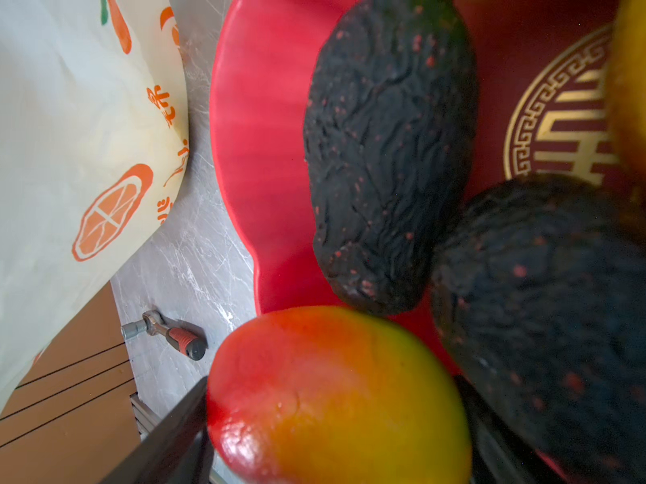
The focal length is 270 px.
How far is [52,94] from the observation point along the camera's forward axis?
0.380 ft

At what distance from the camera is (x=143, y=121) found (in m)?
0.161

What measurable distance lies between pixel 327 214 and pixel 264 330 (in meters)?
0.036

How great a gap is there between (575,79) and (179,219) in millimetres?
290

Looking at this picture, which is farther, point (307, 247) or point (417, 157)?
point (307, 247)

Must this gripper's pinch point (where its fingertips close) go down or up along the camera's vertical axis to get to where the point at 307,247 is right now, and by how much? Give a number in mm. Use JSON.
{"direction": "up", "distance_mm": 46}

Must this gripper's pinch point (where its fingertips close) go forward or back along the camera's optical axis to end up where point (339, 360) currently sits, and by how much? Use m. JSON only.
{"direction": "back", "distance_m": 0.026}

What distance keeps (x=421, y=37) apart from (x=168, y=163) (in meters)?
0.185

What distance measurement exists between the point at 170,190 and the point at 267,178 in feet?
0.423

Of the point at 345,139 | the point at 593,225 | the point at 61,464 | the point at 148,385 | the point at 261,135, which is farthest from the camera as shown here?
the point at 61,464

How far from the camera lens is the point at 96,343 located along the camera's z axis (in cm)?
54.2

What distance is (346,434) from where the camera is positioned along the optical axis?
0.062 m

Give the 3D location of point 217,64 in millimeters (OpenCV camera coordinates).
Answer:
(-39, -61, 101)

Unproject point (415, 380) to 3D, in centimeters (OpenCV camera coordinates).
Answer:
(2.3, 3.2, 6.7)

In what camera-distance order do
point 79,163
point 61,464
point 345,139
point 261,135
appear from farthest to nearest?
point 61,464
point 79,163
point 261,135
point 345,139

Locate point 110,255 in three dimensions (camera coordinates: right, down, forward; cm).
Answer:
(-12.7, 0.8, 17.2)

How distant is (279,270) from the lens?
0.113m

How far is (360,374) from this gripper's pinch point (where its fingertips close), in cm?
3.4

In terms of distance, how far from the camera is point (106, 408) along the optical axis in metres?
0.556

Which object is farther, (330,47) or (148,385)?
(148,385)

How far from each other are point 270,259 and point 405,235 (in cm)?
6.1

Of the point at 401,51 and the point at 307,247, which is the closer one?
the point at 401,51

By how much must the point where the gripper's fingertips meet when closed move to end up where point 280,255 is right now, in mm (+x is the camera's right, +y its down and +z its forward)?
(-22, -43, 17)

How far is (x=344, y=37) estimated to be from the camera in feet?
0.220

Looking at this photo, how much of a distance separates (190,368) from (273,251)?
28.4 cm

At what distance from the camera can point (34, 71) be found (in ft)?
0.359

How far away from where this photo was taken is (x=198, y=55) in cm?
19.9
